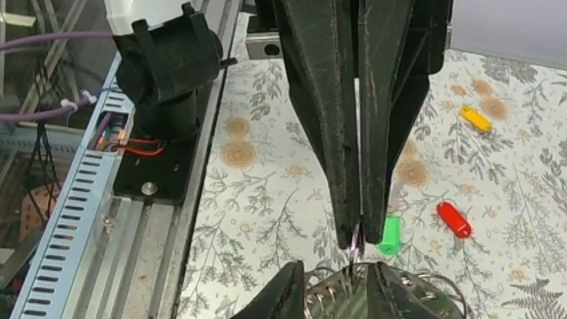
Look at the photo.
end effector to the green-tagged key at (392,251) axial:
23.5 cm
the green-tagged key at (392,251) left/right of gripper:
right
